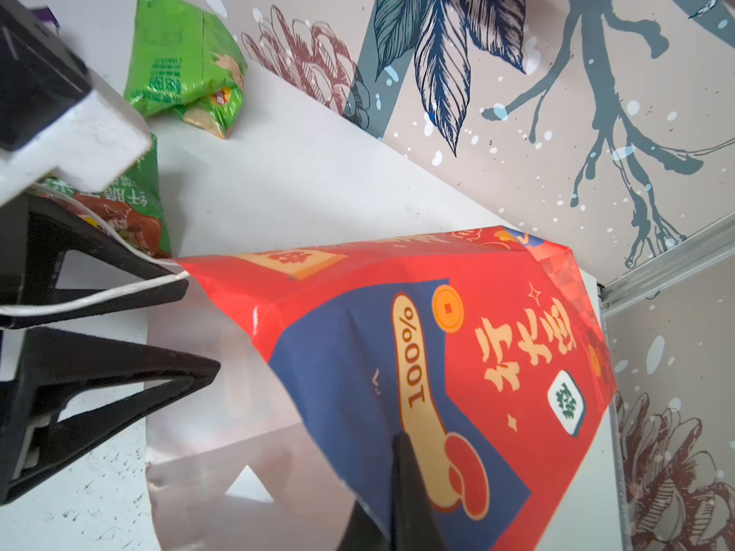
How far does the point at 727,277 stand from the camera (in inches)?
17.08

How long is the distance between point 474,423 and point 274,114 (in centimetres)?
55.9

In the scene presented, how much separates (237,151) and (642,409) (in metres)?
0.74

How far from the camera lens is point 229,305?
98 mm

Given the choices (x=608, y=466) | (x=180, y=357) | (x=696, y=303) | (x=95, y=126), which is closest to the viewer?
(x=95, y=126)

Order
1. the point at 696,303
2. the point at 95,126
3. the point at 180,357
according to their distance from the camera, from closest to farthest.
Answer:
the point at 95,126
the point at 180,357
the point at 696,303

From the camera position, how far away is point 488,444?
111 mm

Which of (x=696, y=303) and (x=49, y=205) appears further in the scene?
(x=696, y=303)

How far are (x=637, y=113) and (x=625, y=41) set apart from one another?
0.316ft

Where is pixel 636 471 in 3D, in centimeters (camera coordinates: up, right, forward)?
(-27.9, 40.7, 43.9)

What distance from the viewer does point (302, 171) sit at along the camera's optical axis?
492mm

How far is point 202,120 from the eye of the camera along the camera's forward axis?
1.485 ft

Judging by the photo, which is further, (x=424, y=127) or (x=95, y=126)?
(x=424, y=127)

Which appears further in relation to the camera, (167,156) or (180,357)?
(167,156)

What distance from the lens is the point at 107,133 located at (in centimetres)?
10.9

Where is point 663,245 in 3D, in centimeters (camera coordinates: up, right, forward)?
(5.1, 54.2, 52.1)

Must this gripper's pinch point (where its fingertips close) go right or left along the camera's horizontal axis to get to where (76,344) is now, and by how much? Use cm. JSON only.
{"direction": "left", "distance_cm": 11.1}

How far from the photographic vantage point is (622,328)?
0.58 m

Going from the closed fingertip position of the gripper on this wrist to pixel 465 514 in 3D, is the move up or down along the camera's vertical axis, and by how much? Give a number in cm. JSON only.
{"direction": "down", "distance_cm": 2.1}

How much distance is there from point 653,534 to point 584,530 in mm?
132

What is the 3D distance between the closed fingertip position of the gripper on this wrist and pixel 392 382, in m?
0.02

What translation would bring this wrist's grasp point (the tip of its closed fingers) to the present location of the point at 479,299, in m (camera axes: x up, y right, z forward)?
(0.038, 0.050, 0.056)

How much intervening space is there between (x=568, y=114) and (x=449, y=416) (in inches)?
21.08

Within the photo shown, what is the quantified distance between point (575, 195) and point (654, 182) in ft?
0.37

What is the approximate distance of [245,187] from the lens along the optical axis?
0.45 m

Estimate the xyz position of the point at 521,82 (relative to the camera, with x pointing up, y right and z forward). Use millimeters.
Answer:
(281, 240, 460)

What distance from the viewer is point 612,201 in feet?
1.68
